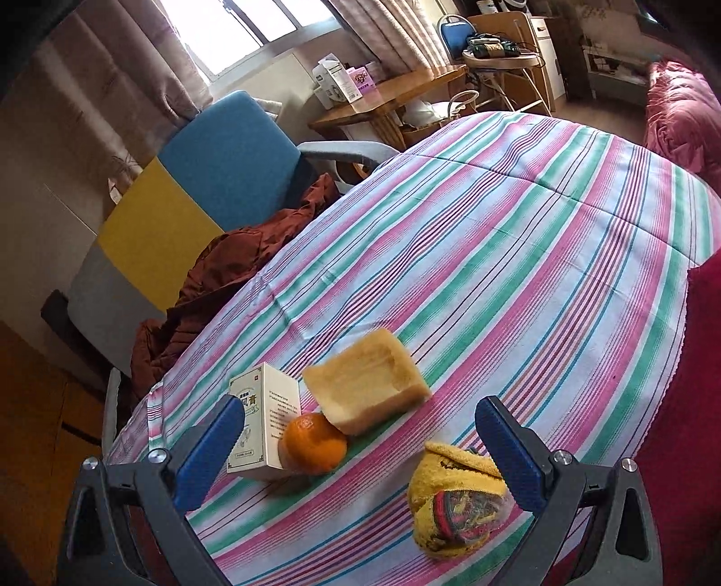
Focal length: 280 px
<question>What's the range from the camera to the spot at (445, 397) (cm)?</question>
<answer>The depth is 19.1 cm.</answer>
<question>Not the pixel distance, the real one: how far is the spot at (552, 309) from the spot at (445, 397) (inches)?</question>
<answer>About 4.3 in, straight-line.</answer>
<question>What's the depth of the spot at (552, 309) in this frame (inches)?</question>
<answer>The depth is 7.1 in.</answer>
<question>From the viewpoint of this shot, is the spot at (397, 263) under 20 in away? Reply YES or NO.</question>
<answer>YES</answer>
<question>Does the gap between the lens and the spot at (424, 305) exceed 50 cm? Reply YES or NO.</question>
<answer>NO</answer>
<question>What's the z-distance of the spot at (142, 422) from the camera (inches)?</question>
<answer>Somewhere near 15.4 in.</answer>
